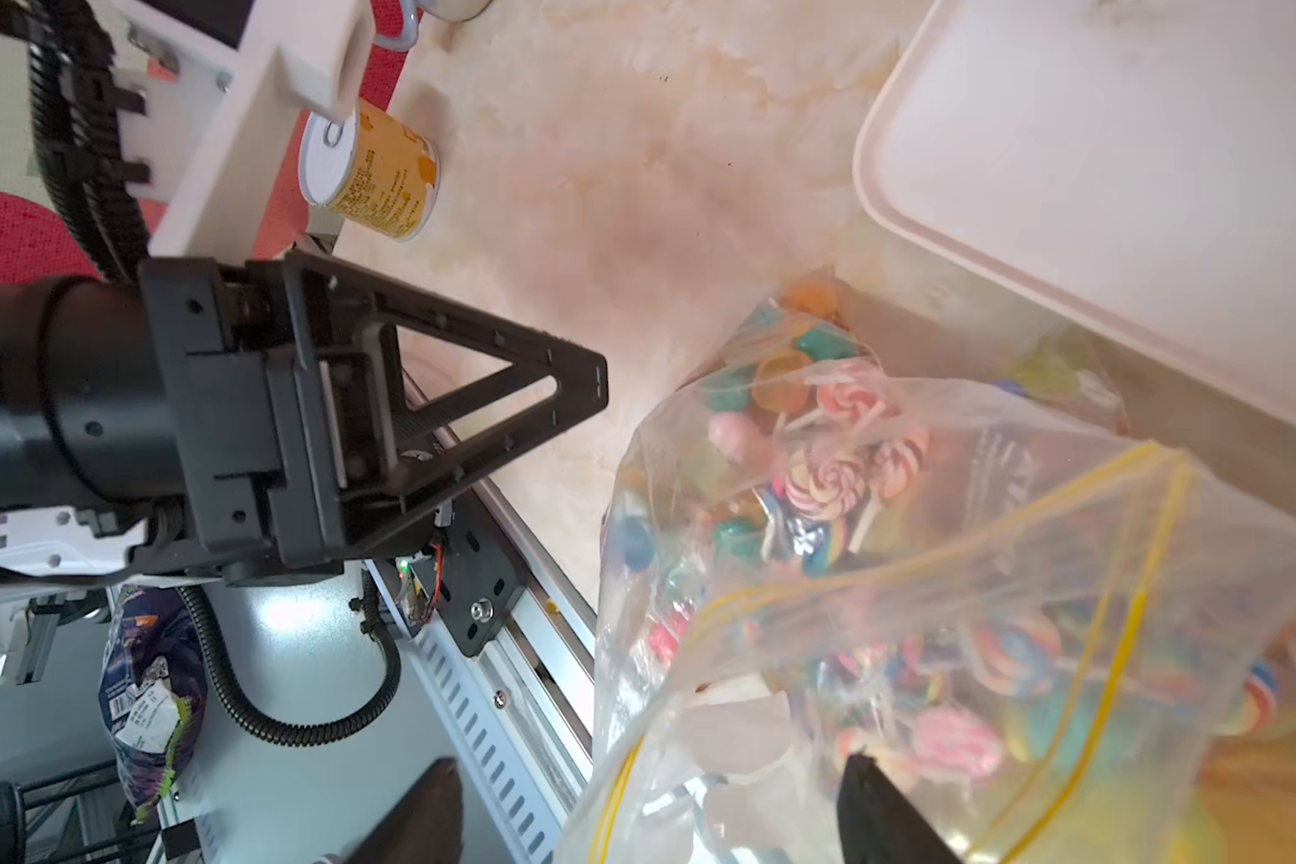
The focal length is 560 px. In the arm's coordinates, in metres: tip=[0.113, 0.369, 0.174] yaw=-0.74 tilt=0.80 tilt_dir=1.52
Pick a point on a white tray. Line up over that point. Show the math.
White tray: pixel (1171, 155)
Going straight down, the gripper lands at: (860, 653)
Error right in the picture ≈ 0.105 m
Error up in the picture ≈ 0.158 m
Picture right, in the arm's axes = (cos(yaw), sin(yaw)) = (cos(-0.74), sin(-0.74)) = (0.738, -0.674)
Picture up, in the arm's axes = (-sin(yaw), cos(yaw)) = (0.674, 0.738)
Move = error right × picture right + error up × picture up = 0.105 × (0.738, -0.674) + 0.158 × (0.674, 0.738) = (0.184, 0.046) m
New position = tip + move = (0.113, 0.369) + (0.184, 0.046) = (0.297, 0.415) m
Distance to move = √(0.184² + 0.046²) = 0.190 m
Lined up already (within 0.02 m)? 0.190 ≥ 0.02, so no
